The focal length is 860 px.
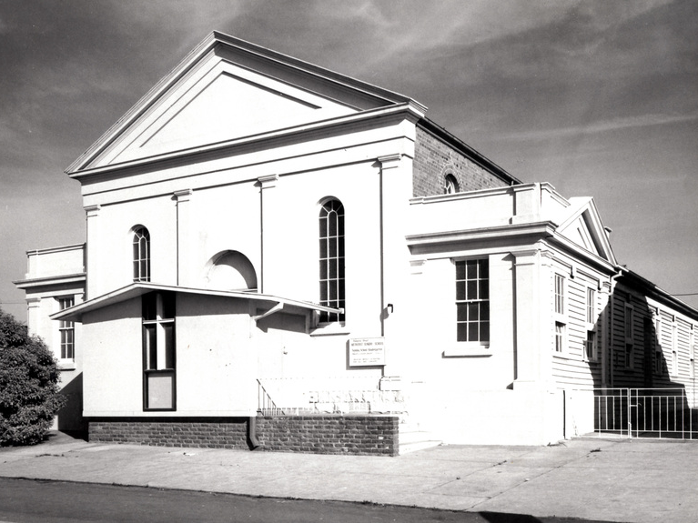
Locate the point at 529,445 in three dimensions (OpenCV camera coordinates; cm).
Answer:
(385, 393, 1842)

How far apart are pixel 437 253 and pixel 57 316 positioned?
992 cm

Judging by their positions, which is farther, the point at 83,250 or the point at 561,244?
the point at 83,250

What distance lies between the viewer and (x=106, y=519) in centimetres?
1101

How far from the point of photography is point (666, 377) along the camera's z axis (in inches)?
1236

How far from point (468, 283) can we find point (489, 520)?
33.8 feet

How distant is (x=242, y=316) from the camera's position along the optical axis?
1934 centimetres

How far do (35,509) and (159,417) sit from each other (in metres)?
8.37

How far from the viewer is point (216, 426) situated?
1953 centimetres

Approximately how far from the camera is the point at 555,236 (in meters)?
19.8

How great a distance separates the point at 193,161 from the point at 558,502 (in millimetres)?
16315

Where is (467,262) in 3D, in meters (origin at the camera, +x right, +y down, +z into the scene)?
(2.84, 0.02, 20.67)

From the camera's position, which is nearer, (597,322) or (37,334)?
(597,322)

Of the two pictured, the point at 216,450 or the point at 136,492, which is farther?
the point at 216,450

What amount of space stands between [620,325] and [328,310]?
9.79 meters

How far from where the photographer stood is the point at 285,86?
76.6 ft

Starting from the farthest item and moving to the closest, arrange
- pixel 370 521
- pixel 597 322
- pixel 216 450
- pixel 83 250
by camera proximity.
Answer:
pixel 83 250 → pixel 597 322 → pixel 216 450 → pixel 370 521

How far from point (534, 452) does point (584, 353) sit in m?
5.96

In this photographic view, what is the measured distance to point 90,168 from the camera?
27.0 m

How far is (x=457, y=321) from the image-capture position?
67.8ft

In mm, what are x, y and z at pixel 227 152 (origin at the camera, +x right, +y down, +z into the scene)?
(-3416, -3060, 24157)

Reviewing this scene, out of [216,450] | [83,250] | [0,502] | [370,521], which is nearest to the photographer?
[370,521]

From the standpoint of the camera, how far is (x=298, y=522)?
10652 mm
